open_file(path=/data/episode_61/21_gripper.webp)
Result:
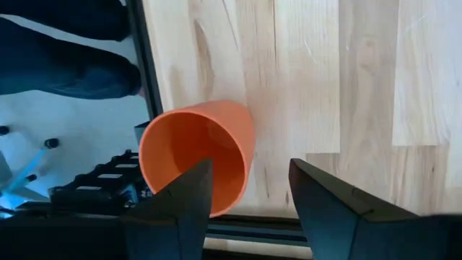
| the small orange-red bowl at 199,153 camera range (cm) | 22.8 |
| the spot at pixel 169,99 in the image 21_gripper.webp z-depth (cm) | 26.6 |
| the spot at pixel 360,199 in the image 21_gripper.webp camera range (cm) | 6.7 |
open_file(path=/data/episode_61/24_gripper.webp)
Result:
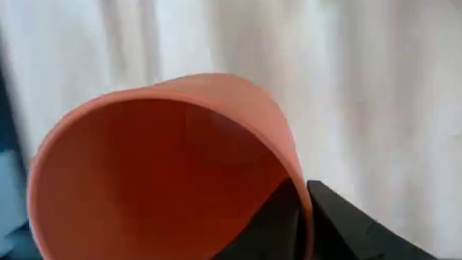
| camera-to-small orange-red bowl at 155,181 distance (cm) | 14.6 |
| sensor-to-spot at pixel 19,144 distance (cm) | 33.3 |
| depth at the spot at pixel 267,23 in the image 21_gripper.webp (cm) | 21.6 |
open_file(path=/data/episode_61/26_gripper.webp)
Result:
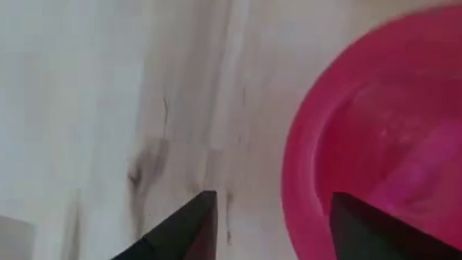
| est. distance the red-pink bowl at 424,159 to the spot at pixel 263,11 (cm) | 9.4 |
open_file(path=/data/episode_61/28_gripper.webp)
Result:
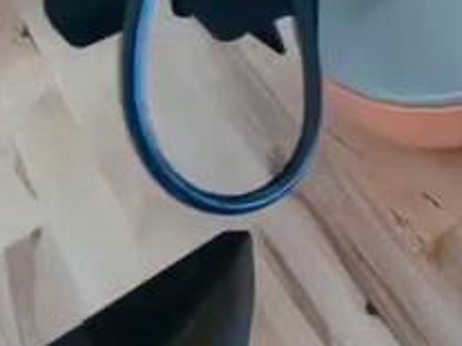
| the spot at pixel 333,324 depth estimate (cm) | 39.9 |
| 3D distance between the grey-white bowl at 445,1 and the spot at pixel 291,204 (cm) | 16.7 |
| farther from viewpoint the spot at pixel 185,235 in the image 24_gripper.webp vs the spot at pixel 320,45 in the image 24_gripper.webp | spot at pixel 320,45 in the image 24_gripper.webp |
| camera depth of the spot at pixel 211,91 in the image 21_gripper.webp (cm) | 24.9 |
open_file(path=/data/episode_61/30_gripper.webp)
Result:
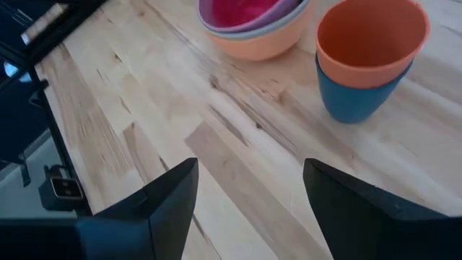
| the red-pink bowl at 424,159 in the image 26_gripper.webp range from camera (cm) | 14.9 |
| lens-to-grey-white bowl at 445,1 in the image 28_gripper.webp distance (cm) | 45.7 |
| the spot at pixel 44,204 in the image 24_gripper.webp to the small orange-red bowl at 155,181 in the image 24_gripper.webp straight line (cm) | 5.0 |
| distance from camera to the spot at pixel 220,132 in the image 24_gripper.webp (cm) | 16.7 |
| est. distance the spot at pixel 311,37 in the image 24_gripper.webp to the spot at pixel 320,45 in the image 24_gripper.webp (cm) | 0.9 |
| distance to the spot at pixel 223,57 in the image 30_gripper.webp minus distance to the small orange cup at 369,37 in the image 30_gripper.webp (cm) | 17.1 |
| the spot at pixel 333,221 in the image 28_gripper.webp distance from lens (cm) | 43.1 |
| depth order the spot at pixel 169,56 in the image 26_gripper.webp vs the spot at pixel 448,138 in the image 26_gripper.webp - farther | spot at pixel 169,56 in the image 26_gripper.webp |
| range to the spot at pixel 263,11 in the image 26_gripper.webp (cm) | 16.6 |
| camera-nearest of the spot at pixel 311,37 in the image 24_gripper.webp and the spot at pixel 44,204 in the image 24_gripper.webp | spot at pixel 44,204 in the image 24_gripper.webp |
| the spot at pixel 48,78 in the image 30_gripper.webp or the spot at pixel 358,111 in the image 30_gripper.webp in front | spot at pixel 358,111 in the image 30_gripper.webp |
